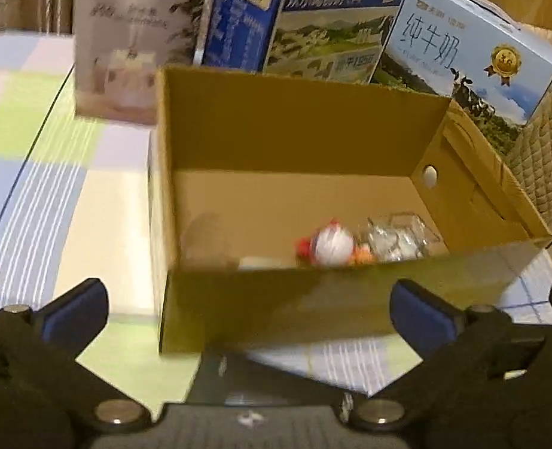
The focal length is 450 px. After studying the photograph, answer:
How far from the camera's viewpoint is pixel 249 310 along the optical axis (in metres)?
0.29

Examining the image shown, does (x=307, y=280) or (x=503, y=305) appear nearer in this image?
(x=307, y=280)

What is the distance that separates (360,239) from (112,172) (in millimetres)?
272

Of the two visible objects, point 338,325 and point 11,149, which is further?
point 11,149

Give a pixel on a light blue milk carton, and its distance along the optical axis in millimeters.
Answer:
(472, 54), 560 millimeters

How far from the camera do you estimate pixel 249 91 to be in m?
0.41

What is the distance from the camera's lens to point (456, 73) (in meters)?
0.59

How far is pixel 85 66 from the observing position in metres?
0.43

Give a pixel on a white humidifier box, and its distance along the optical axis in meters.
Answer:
[137, 30], 0.406 meters

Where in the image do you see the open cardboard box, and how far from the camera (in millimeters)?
(311, 311), 319 millimeters

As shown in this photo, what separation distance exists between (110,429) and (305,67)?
44.7cm

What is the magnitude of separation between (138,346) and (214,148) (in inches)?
8.58

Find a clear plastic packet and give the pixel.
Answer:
(398, 239)

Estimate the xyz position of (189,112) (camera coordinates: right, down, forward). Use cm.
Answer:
(-8.2, -10.6, 41.0)

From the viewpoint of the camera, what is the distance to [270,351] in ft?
1.19

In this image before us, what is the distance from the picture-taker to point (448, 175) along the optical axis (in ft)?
1.62

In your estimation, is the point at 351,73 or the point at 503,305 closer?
the point at 503,305

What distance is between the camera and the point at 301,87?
1.368 ft

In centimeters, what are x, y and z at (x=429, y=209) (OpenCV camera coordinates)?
(19.1, -1.6, 53.4)

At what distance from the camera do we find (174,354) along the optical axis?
0.34m

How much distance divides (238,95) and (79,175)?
7.32 inches
